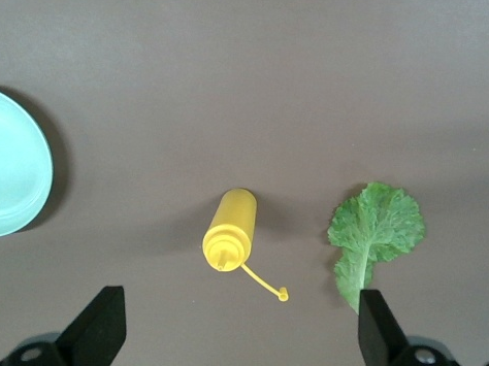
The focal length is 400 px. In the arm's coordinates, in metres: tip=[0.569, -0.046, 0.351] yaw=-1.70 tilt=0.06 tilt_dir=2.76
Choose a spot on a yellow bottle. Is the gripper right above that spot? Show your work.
Yellow bottle: pixel (229, 236)
Spot straight below the gripper: (264, 153)
Error right in the image ≈ -0.030 m
Error up in the image ≈ -0.055 m
Image right, in the arm's axes = (cos(yaw), sin(yaw)) = (cos(-1.70), sin(-1.70)) = (-0.129, -0.992)
Image up, in the arm's axes = (-sin(yaw), cos(yaw)) = (0.992, -0.129)
Move = error right × image right + error up × image up = -0.030 × (-0.129, -0.992) + (-0.055) × (0.992, -0.129) = (-0.051, 0.037) m
New position = tip + move = (0.569, -0.046) + (-0.051, 0.037) = (0.518, -0.009) m
Distance to move = √((-0.051)² + 0.037²) = 0.063 m
Lined up (within 0.02 m)? 0.063 ≥ 0.02, so no
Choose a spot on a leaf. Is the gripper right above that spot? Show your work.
Leaf: pixel (378, 226)
Spot straight below the gripper: (264, 153)
Error right in the image ≈ 0.144 m
Error up in the image ≈ -0.093 m
Image right, in the arm's axes = (cos(yaw), sin(yaw)) = (cos(-1.70), sin(-1.70)) = (-0.129, -0.992)
Image up, in the arm's axes = (-sin(yaw), cos(yaw)) = (0.992, -0.129)
Move = error right × image right + error up × image up = 0.144 × (-0.129, -0.992) + (-0.093) × (0.992, -0.129) = (-0.111, -0.131) m
New position = tip + move = (0.569, -0.046) + (-0.111, -0.131) = (0.458, -0.177) m
Distance to move = √((-0.111)² + (-0.131)²) = 0.172 m
Lined up (within 0.02 m)? 0.172 ≥ 0.02, so no
